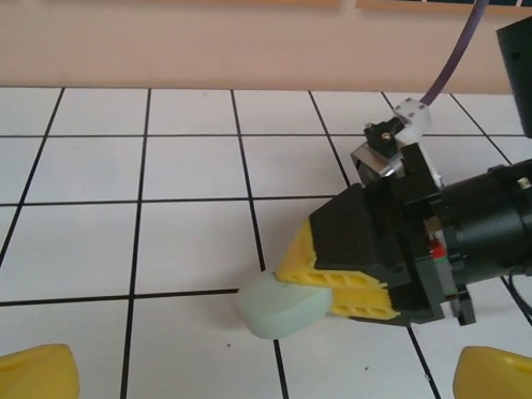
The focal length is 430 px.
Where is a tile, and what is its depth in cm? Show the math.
Position in the image: (70, 252)
Edges: (6, 253), (132, 250)
Size in the image = sqrt((132 - 6)^2 + (253 - 250)^2) = 126 px
Real size: about 9.4 cm
Distance from the camera = focal length * real size / size in the image = 430 * 9.4 / 126 = 32.1 cm
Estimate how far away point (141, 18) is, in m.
0.464
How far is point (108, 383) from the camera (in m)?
0.262
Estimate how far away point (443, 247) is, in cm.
20.4
